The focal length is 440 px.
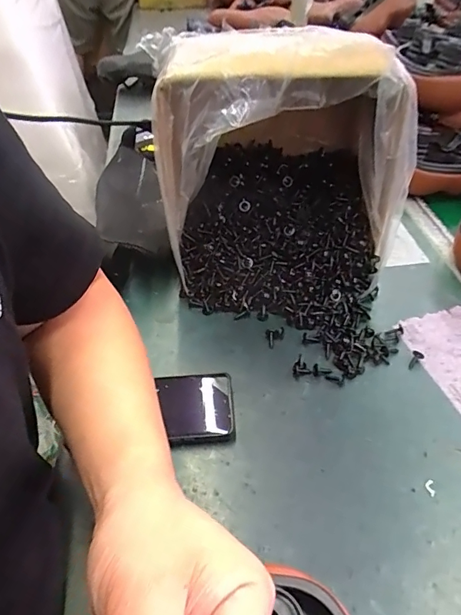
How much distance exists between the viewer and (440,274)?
1.953 ft

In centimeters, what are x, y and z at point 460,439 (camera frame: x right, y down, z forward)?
(21.7, 12.5, 42.0)

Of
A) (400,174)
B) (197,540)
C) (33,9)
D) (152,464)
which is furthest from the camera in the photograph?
(33,9)

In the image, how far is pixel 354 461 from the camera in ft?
1.35

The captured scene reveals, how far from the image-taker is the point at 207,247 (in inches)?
22.53

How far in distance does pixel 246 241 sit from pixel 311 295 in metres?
0.11

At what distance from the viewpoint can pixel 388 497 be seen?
388mm

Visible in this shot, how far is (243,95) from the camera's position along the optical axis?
1.367ft

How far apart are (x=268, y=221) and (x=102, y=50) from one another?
2.00m

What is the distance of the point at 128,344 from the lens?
0.35 metres

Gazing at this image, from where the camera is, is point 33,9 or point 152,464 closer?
point 152,464

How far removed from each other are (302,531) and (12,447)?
24.5 cm

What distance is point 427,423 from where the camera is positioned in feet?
1.42

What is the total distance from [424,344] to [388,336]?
4.0cm

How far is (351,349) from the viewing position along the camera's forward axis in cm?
49.5

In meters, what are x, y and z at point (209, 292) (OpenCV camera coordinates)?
(-0.027, -0.019, 0.568)

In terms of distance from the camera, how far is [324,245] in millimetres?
570

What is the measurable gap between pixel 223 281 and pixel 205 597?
0.41 meters

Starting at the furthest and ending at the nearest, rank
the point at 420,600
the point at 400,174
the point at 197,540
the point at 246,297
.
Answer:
the point at 246,297, the point at 400,174, the point at 420,600, the point at 197,540

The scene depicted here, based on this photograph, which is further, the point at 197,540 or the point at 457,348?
the point at 457,348

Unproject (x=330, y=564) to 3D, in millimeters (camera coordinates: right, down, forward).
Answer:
(79, 204, 352)

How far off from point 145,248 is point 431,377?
360mm

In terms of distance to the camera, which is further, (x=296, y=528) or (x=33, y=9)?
(x=33, y=9)
